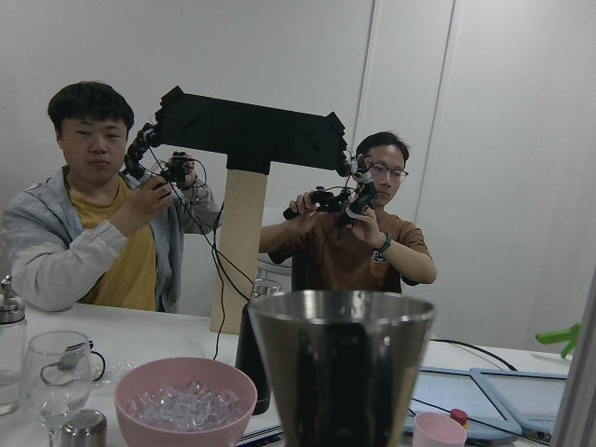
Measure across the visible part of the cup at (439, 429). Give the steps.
Real size ≈ 8.1 cm
Opposite edges: (413, 429), (464, 429)
Size in the image = 464 − 413 = 51 px
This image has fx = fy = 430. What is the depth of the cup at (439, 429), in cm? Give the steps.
Depth = focal length × real size / size in the image = 430 × 8.1 / 51 = 68.3 cm
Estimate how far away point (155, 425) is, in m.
0.577
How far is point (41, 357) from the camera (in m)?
0.472
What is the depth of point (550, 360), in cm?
117.6
